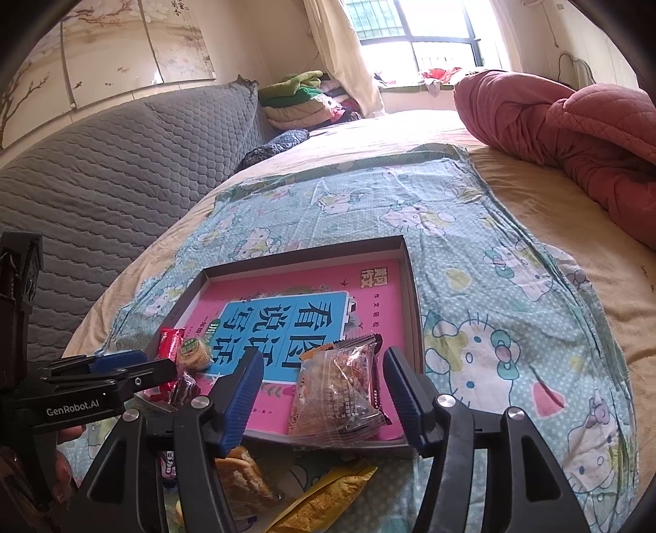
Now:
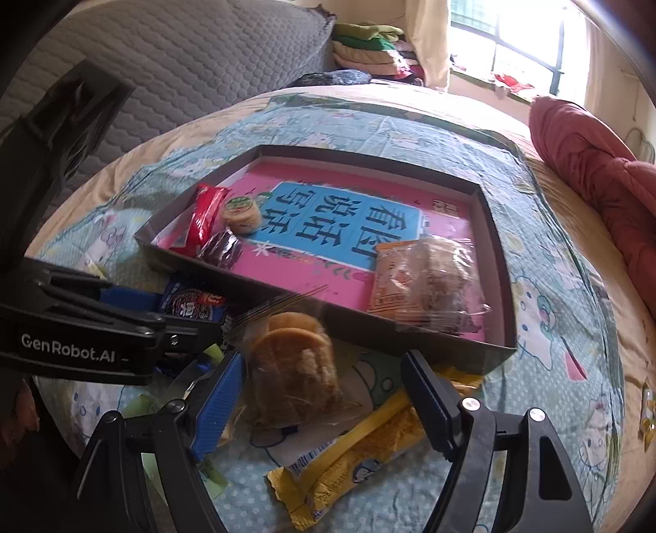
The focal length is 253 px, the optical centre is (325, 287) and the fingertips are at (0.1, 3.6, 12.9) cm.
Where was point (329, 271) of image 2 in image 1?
[264, 392]
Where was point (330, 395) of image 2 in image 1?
[265, 498]
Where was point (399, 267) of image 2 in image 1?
[306, 384]
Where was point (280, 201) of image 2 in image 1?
[226, 328]
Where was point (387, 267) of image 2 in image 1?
[300, 384]
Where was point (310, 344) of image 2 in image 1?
[237, 467]
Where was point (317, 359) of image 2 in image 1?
[244, 476]
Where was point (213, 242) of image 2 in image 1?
[175, 390]
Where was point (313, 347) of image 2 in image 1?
[239, 469]
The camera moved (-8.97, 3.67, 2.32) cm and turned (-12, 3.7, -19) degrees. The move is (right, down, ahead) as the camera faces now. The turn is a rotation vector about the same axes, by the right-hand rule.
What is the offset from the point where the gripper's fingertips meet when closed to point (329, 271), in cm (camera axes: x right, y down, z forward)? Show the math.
In image 1: (264, 392)
Lens distortion: too large to triangulate
Depth ≈ 18.8 cm
Right of the camera = (x - centre x) × depth / focal length = (329 - 325) × 18.8 / 253 = 0.3 cm
Down from the camera = (y - centre y) × depth / focal length = (271 - 287) × 18.8 / 253 = -1.2 cm
From the fingertips = (right, down, depth) - fingertips = (0.3, -1.2, 18.8) - (0.1, 3.6, 12.9) = (0.2, -4.8, 5.9) cm
Between the fingers? no
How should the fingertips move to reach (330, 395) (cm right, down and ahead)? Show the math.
In image 1: (265, 498)
Lens distortion: too large to triangulate
Depth ≈ 11.4 cm
Right of the camera ≈ 0.3 cm
Down from the camera ≈ 5.2 cm
From the fingertips = (right, down, depth) - fingertips = (0.3, 5.2, 11.4) - (0.1, 3.6, 12.9) = (0.2, 1.6, -1.5) cm
Between the fingers? maybe
